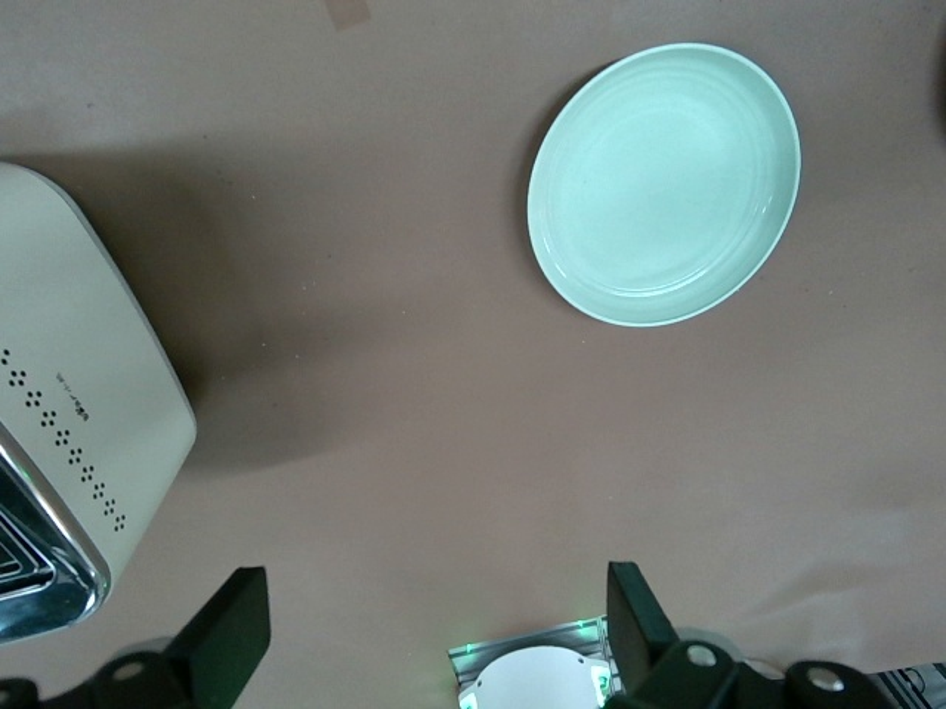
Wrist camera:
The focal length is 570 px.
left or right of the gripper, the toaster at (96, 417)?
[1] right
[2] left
[2]
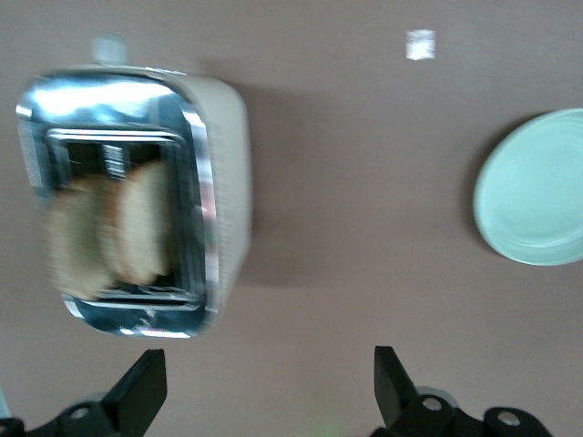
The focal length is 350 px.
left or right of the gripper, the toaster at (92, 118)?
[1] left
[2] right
[1]
